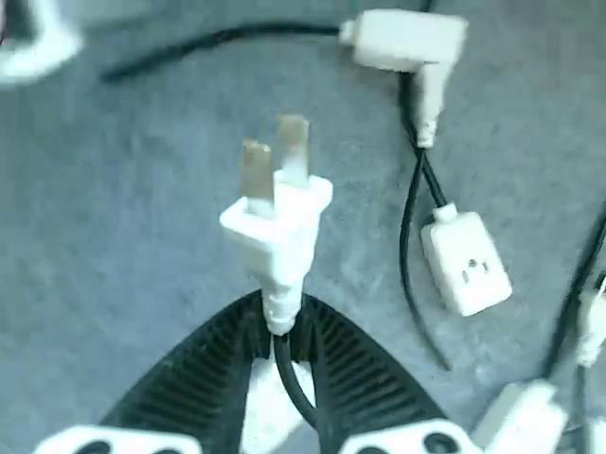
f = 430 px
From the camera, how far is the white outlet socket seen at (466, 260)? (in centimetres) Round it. 22 cm
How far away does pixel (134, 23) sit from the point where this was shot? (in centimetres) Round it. 23 cm
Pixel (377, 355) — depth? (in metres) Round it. 0.10 m
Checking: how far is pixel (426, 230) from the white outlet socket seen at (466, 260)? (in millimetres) 25 mm
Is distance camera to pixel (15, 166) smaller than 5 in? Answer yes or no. No
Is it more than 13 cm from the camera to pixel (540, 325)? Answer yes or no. Yes
